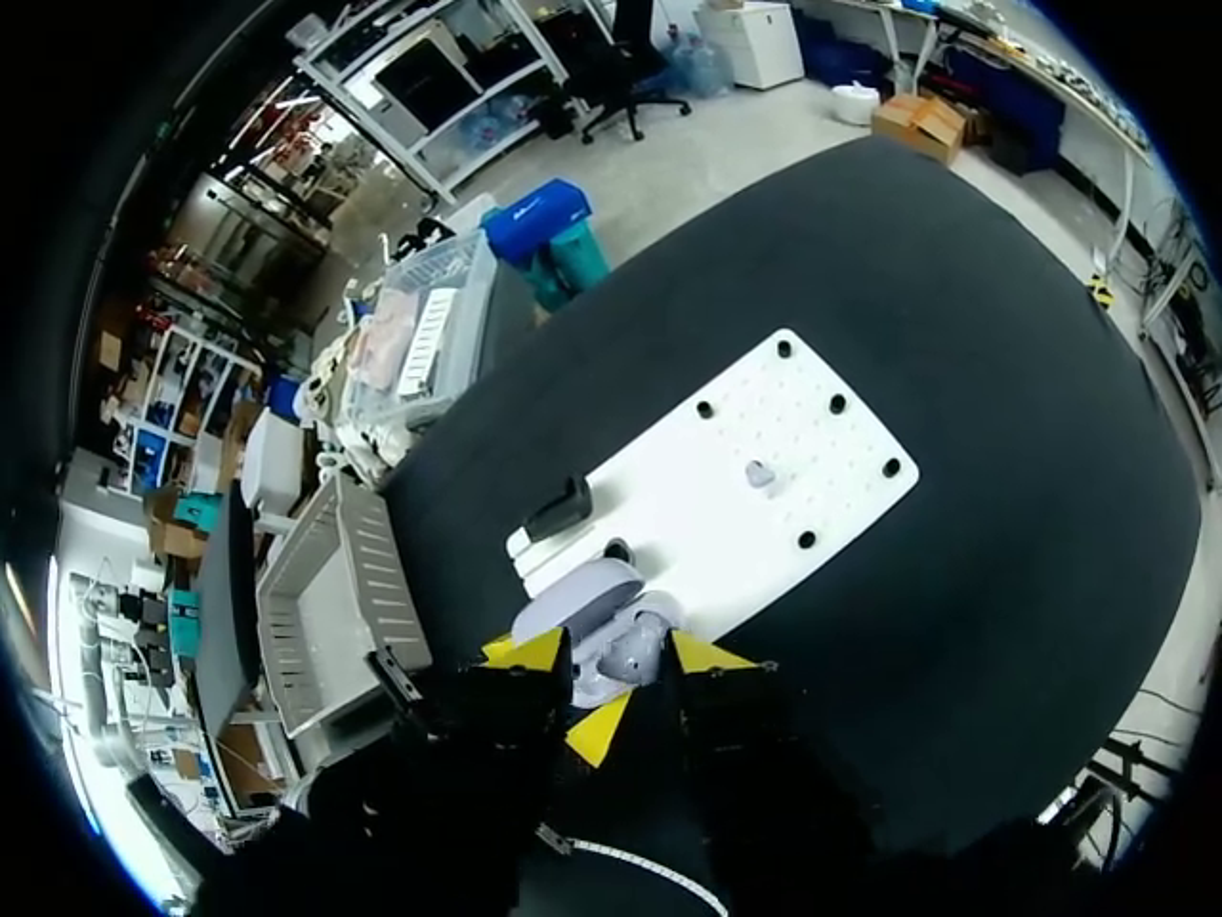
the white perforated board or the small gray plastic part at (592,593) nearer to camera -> The small gray plastic part.
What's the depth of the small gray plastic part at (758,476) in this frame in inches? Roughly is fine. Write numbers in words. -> Nine inches.
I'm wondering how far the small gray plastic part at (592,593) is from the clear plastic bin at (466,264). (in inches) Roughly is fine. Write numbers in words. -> Thirty inches.
